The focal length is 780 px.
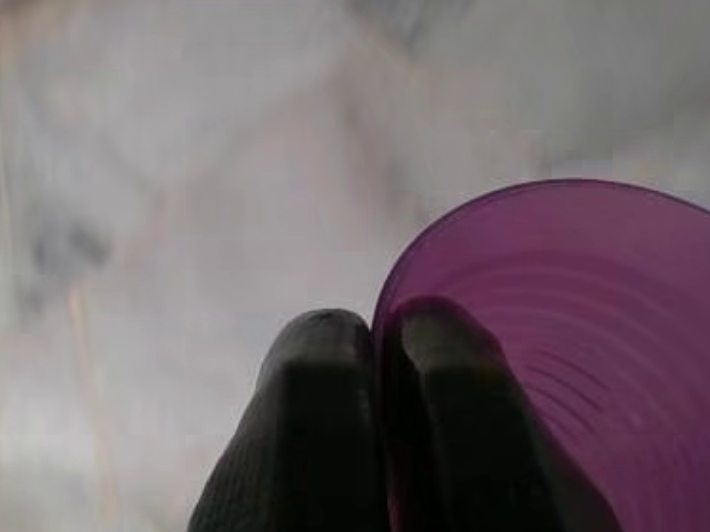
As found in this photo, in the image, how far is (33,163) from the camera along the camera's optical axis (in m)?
0.755

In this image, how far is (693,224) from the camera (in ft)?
0.419

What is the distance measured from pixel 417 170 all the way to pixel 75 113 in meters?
0.341

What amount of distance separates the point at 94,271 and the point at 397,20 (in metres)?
0.368

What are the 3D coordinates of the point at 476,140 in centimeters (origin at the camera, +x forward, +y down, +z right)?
(67.8, -10.8, 10.4)

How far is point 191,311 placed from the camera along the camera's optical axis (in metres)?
0.717

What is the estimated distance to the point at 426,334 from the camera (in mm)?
83

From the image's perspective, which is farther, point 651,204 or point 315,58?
point 315,58

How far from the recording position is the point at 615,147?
0.693 m

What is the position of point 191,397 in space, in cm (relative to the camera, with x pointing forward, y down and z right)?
(71.5, 12.3, -15.1)

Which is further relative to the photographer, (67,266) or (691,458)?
(67,266)

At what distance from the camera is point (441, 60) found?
690mm

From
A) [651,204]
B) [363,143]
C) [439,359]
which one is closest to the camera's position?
[439,359]

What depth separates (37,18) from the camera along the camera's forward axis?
0.760 m

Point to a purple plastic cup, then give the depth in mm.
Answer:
(651, 435), 134 mm

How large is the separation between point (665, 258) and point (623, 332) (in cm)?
1.5

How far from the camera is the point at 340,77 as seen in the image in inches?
27.97

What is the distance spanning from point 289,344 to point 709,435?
79mm
